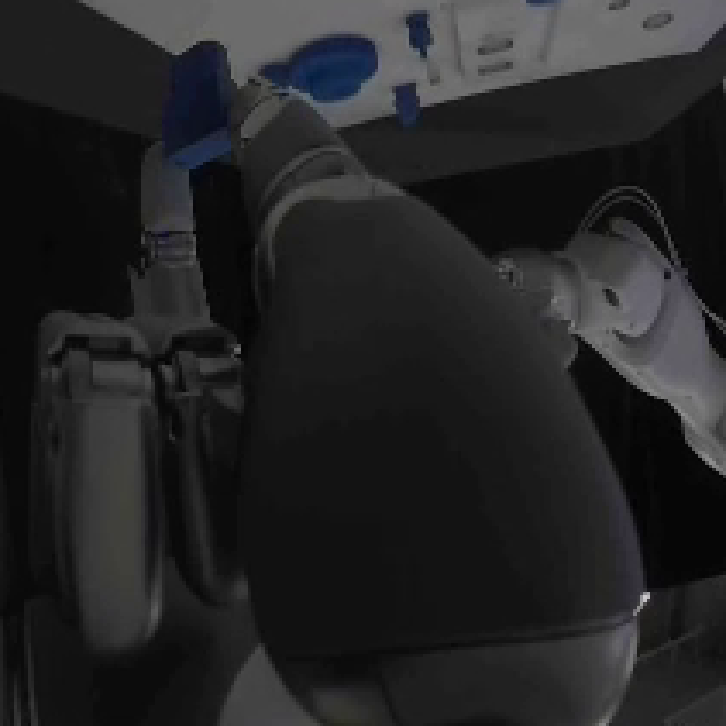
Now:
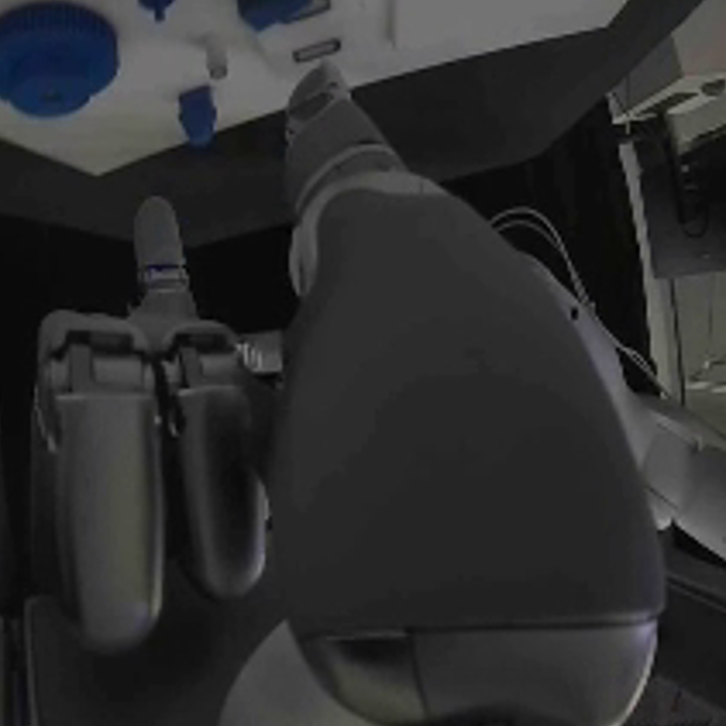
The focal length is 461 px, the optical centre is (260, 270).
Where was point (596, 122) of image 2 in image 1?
[710, 106]
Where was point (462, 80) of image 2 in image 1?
[588, 84]
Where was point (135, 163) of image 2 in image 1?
[341, 130]
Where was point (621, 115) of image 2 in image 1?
out of view
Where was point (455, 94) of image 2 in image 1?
[582, 92]
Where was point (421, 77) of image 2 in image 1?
[559, 81]
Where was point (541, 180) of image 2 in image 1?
[655, 158]
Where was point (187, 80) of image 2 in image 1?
[404, 80]
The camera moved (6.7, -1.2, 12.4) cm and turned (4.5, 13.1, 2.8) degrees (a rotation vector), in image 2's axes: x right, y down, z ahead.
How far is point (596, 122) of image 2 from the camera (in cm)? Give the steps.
In image 1: (710, 106)
Lens distortion: too large to triangulate
Estimated depth ≈ 127.6 cm
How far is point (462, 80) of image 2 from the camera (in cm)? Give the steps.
In image 1: (588, 84)
Lens distortion: too large to triangulate
Estimated depth ≈ 31.5 cm
